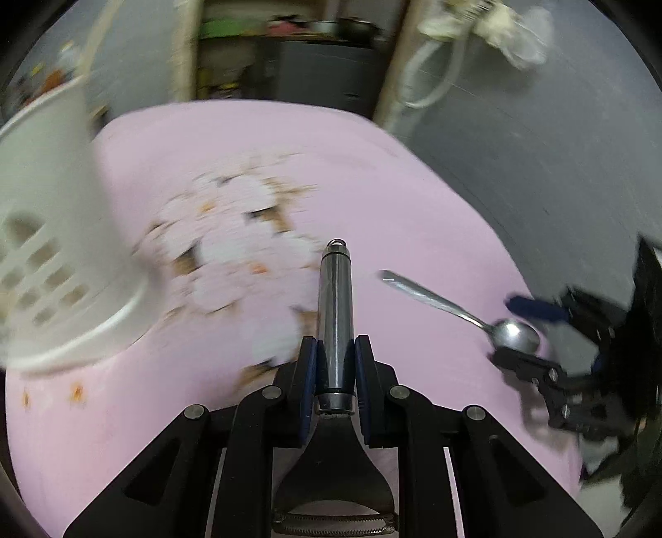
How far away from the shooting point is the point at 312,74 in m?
0.811

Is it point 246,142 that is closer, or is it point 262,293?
point 262,293

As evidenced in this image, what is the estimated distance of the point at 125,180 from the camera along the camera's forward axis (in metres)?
0.172

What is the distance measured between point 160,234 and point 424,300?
19.2cm

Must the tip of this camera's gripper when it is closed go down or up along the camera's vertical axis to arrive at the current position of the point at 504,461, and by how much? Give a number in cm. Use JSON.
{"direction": "down", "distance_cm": 1.7}

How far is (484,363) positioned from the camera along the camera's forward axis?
14.3 centimetres

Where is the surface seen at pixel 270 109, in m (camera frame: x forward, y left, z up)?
(0.315, 0.093, 0.257)

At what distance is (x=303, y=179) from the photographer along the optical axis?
0.219 m

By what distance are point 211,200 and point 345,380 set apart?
16.4 cm

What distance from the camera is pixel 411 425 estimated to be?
0.062 metres

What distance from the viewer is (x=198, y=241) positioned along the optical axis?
0.500ft

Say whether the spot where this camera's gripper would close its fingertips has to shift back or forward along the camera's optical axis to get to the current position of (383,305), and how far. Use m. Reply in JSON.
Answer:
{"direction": "forward", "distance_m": 0.026}

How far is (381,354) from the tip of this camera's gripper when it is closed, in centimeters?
2.9

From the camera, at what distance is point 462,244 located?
0.211 metres

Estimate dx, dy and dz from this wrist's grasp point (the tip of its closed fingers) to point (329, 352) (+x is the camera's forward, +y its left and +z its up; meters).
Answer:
(-0.017, 0.001, 0.001)

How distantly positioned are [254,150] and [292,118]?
123 mm

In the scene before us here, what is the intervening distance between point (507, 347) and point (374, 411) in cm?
13.1

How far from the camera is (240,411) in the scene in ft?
0.216

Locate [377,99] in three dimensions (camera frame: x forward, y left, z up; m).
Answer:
(0.775, -0.169, 0.677)

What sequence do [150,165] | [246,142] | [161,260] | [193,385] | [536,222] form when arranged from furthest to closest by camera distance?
[536,222] > [246,142] > [150,165] > [161,260] > [193,385]

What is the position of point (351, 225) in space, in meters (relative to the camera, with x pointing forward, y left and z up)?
(0.194, -0.015, 0.042)

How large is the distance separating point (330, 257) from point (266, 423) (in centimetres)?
10.6

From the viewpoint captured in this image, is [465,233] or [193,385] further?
[465,233]

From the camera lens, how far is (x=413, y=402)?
2.84 inches

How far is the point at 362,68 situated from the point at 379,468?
131.3 centimetres

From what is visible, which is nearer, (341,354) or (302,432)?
(302,432)

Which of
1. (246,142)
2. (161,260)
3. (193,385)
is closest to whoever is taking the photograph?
(193,385)
